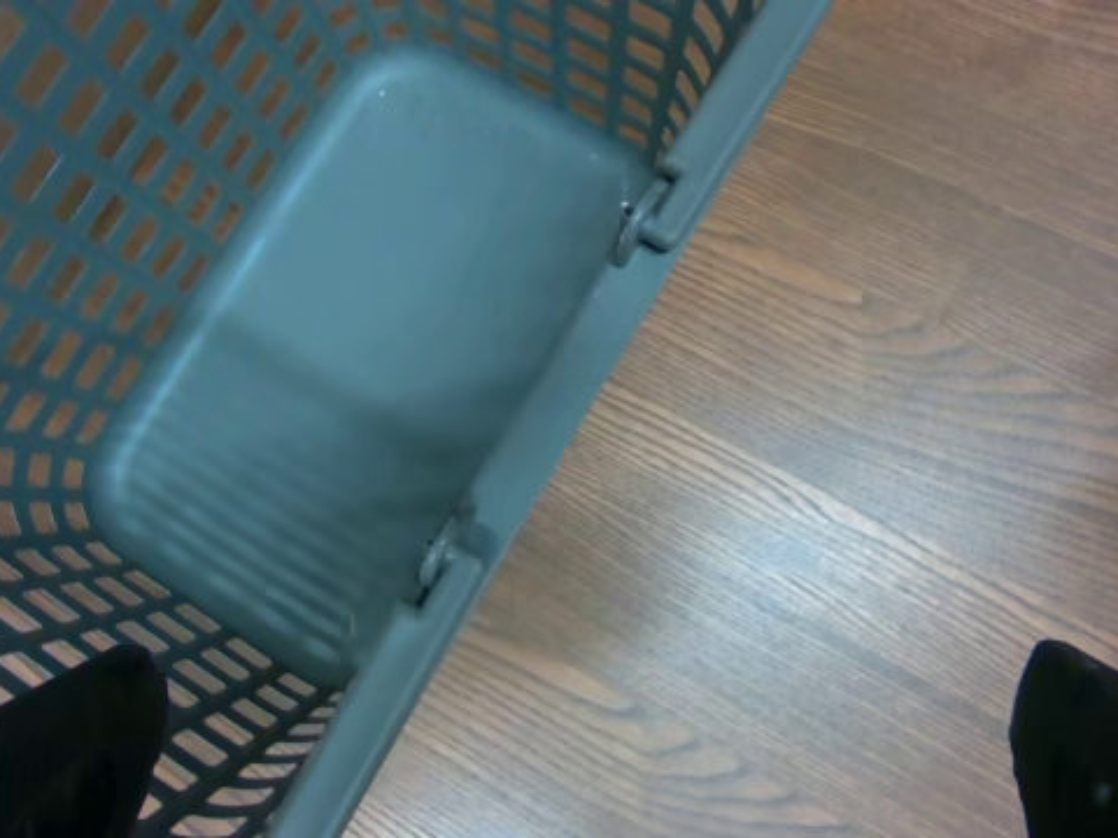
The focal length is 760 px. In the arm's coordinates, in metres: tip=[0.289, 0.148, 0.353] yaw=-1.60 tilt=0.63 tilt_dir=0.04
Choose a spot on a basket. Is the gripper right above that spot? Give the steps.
Basket: at (287, 396)
Spot straight below the gripper: (595, 582)
Error right in the picture ≈ -0.187 m
Error up in the picture ≈ 0.110 m
Picture right, in the arm's axes = (cos(yaw), sin(yaw)) = (cos(-1.60), sin(-1.60)) = (-0.029, -1.000)
Picture up, in the arm's axes = (-sin(yaw), cos(yaw)) = (1.000, -0.029)
Move = error right * picture right + error up * picture up = -0.187 * (-0.029, -1.000) + 0.110 * (1.000, -0.029) = (0.115, 0.184) m
Target = tip + move = (0.289, 0.148) + (0.115, 0.184) = (0.404, 0.332) m
Length of the move = sqrt(0.115^2 + 0.184^2) = 0.217 m
Lined up (within 0.02 m)? 0.217 >= 0.02, so no
